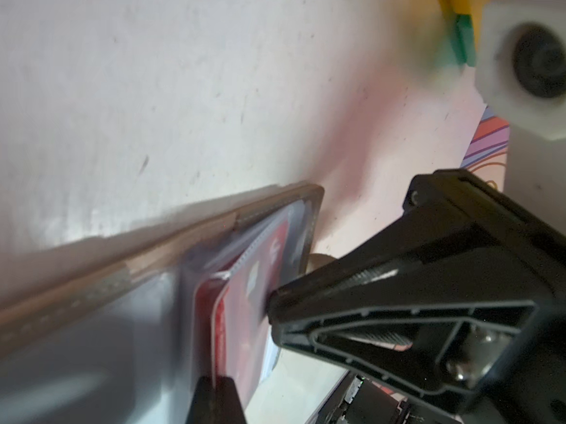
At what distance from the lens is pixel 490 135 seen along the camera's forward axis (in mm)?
668

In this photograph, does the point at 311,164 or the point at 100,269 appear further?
the point at 311,164

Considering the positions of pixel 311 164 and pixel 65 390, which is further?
pixel 311 164

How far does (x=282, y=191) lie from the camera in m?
0.125

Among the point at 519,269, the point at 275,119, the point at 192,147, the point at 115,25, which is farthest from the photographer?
the point at 519,269

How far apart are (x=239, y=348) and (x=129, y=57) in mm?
92

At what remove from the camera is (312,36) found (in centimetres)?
9.8

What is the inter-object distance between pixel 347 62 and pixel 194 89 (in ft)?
0.248

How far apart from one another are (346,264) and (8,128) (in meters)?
0.115

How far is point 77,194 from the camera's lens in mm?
54

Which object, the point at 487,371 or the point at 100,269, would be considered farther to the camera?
the point at 487,371

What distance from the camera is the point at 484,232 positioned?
135 millimetres

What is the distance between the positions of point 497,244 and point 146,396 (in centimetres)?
12.4

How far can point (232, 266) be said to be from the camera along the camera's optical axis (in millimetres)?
89

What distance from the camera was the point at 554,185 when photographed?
133 millimetres

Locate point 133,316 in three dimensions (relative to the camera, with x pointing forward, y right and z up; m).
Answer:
(0.073, -0.036, -0.024)

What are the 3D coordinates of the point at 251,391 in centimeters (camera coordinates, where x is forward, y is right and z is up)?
(14.1, -1.5, -7.3)

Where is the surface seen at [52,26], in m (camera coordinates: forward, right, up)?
(0.041, -0.033, 0.025)

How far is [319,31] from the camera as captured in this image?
101 millimetres

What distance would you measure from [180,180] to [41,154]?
0.032 metres

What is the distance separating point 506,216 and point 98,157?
0.473 ft

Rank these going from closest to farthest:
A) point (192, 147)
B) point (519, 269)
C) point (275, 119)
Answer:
1. point (192, 147)
2. point (275, 119)
3. point (519, 269)

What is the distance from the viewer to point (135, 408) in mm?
85
